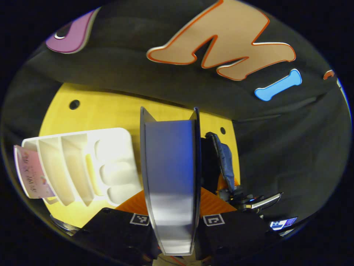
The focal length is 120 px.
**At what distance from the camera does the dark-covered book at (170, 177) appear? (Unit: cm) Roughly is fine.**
Approximately 7 centimetres

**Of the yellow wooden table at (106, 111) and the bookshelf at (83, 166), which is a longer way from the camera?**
The yellow wooden table

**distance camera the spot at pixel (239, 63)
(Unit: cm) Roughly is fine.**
Approximately 24 centimetres

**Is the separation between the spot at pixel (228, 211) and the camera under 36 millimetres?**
No

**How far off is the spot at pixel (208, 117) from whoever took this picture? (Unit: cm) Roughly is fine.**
Approximately 73 centimetres

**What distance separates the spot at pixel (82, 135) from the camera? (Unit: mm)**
Approximately 228 millimetres

